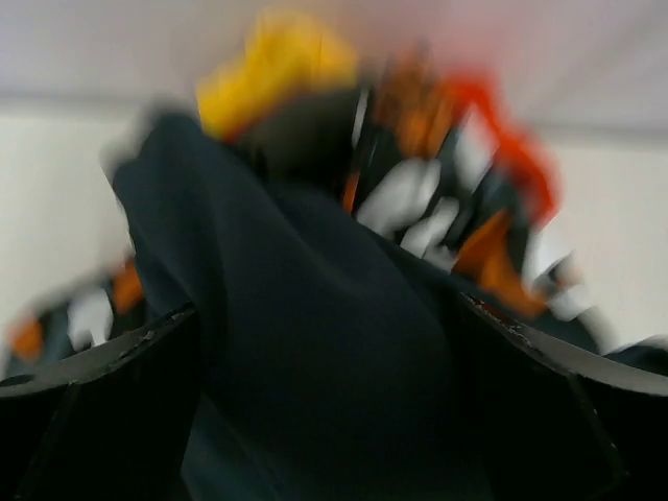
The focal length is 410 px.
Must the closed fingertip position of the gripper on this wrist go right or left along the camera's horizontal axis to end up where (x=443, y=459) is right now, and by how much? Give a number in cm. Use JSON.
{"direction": "right", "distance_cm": 3.2}

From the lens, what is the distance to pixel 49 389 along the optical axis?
0.065 metres

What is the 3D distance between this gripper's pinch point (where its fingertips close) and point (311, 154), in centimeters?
6.9

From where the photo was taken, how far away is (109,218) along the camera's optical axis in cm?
37.1

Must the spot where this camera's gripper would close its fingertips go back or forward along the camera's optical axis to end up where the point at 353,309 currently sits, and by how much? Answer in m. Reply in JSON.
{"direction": "back", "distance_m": 0.033}

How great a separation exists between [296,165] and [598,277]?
0.343 meters

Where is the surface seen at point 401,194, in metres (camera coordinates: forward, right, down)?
(0.175, 0.027, -0.025)

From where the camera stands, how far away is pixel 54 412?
6.4cm

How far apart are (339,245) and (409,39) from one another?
0.207m

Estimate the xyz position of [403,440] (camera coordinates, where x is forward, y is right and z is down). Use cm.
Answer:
(11.2, 1.8, 5.2)

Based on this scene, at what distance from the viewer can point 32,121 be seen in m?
0.381

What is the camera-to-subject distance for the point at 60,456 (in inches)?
2.58

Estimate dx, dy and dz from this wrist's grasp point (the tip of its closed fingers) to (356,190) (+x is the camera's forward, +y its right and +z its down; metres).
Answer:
(0.026, 0.010, -0.045)

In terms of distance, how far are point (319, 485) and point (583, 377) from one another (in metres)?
0.075

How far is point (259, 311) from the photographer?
11.7cm

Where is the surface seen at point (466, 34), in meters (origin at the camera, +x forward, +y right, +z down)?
(0.265, 0.084, -0.143)

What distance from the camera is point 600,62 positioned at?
0.286m

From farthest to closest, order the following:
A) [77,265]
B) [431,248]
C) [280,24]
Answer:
[77,265] → [280,24] → [431,248]

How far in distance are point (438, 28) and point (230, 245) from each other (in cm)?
22.1

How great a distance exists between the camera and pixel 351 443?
0.111 m

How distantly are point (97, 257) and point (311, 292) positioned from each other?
324 mm

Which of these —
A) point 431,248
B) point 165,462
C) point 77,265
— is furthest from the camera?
point 77,265

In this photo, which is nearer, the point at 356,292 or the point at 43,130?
the point at 356,292

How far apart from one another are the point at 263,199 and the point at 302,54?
164mm

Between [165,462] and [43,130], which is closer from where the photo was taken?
[165,462]

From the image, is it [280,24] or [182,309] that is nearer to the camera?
[182,309]

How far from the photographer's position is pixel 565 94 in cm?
32.8
